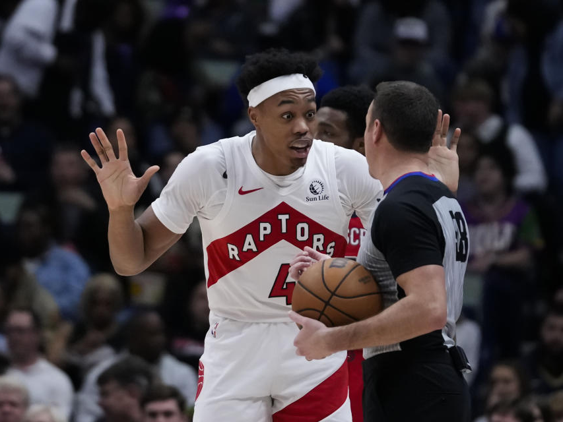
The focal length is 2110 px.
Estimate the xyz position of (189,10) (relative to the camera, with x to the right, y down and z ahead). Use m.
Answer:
(-1.26, -2.74, 28.77)

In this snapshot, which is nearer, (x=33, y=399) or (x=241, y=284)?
(x=241, y=284)

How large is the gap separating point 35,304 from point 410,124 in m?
11.6

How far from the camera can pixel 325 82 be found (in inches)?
891

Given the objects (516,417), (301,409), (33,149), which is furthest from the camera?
(33,149)

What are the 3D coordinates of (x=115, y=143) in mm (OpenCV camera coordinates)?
(-1776, -722, 22517)

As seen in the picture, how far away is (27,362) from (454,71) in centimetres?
999

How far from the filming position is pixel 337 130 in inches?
534

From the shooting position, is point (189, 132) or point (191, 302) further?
point (189, 132)

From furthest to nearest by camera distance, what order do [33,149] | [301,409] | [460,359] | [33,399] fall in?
[33,149]
[33,399]
[301,409]
[460,359]

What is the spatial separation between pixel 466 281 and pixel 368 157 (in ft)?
39.5

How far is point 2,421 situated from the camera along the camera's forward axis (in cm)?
1731

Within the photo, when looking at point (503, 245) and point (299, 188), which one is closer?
point (299, 188)

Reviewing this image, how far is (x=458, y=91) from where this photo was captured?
23.6m

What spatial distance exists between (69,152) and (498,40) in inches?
260

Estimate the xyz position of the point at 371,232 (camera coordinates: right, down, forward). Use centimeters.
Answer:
(40, 10, 943)

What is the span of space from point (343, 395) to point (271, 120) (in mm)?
1555

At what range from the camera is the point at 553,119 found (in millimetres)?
24529

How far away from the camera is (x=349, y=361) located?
12.9m

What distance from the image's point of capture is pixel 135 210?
2245 cm

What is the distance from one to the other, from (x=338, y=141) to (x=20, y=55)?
11.4 metres

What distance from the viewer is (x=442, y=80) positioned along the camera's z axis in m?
27.0

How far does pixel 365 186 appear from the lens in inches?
460
